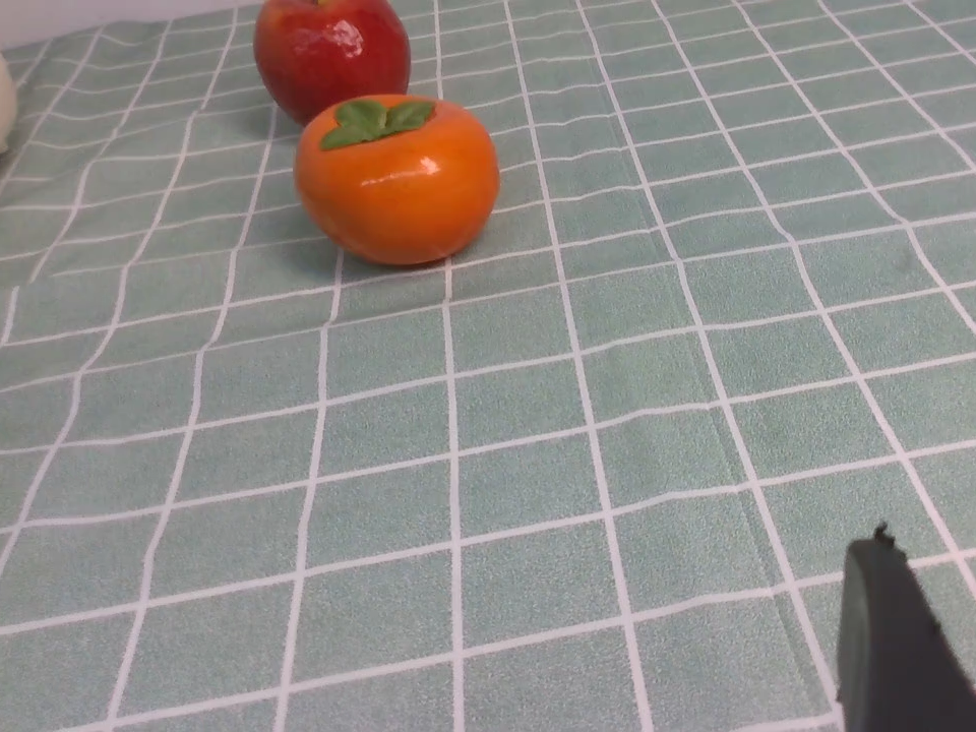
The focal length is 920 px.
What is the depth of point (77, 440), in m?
0.339
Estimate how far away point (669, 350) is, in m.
0.342
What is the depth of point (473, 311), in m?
0.373
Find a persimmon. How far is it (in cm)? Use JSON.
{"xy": [397, 159], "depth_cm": 36.5}
